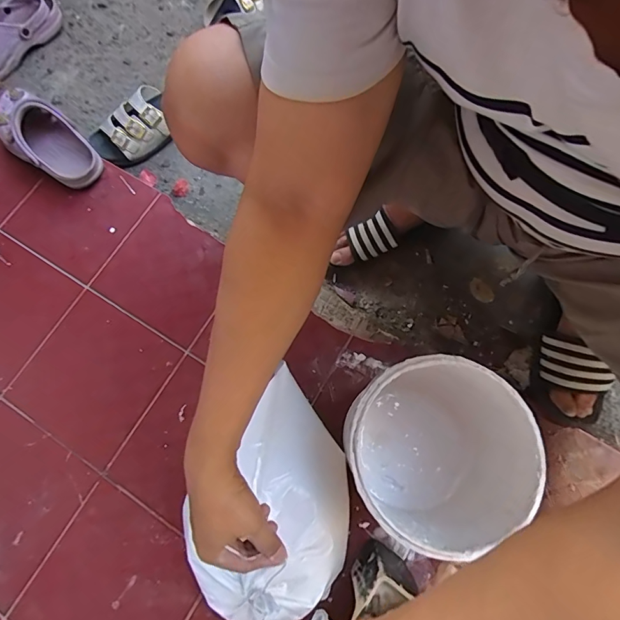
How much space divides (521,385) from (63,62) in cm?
105.2

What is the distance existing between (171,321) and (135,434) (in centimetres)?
17.3

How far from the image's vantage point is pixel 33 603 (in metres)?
0.56

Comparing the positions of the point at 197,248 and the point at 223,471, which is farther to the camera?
the point at 197,248

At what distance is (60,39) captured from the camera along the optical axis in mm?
825

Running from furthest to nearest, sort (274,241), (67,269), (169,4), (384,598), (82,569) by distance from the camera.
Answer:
(169,4) → (67,269) → (82,569) → (384,598) → (274,241)

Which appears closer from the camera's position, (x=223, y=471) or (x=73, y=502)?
(x=223, y=471)

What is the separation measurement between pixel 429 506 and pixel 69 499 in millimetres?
499

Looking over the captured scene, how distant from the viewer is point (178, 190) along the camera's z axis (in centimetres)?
72.0

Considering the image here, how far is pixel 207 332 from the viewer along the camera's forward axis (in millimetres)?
640

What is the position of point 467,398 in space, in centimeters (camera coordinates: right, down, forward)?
(22.8, 12.7, 61.4)

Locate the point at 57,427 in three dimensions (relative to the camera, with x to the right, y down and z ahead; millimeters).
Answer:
(-377, 174, 614)

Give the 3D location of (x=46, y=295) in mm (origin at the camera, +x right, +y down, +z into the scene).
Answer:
(-431, -24, 659)

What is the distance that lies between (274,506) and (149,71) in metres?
0.84

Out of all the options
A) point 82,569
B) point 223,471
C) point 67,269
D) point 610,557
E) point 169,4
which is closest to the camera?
point 610,557

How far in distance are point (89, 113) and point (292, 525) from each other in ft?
2.68

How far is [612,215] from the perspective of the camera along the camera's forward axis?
31.3 cm

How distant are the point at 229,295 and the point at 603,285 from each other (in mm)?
362

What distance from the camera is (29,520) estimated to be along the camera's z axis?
586 mm

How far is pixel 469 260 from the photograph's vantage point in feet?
2.25

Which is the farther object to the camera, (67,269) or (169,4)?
(169,4)

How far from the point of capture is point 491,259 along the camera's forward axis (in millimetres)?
678

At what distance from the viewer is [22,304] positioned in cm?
66.2
